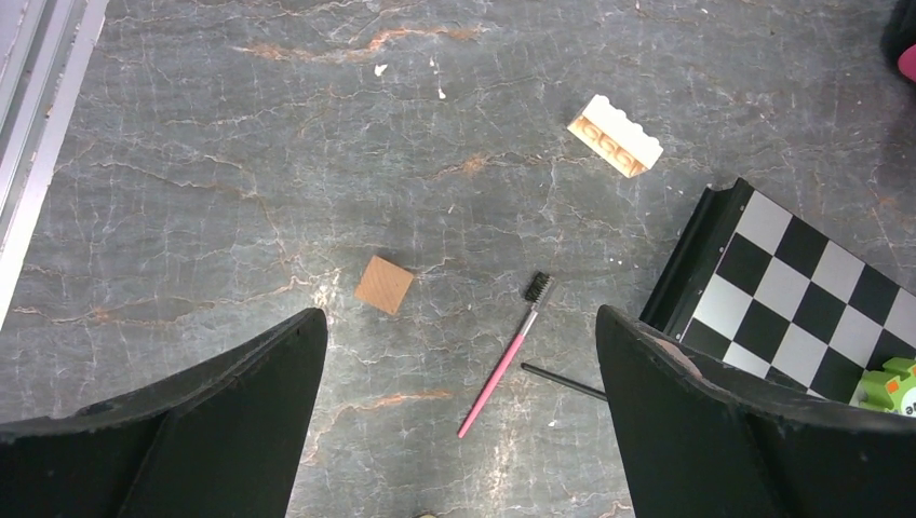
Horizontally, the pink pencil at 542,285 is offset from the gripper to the right.
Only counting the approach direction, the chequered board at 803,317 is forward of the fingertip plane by 10 centimeters.
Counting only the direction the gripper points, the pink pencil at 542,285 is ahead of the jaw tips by 12 centimeters.
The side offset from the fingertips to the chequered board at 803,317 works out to 25 centimeters to the right.
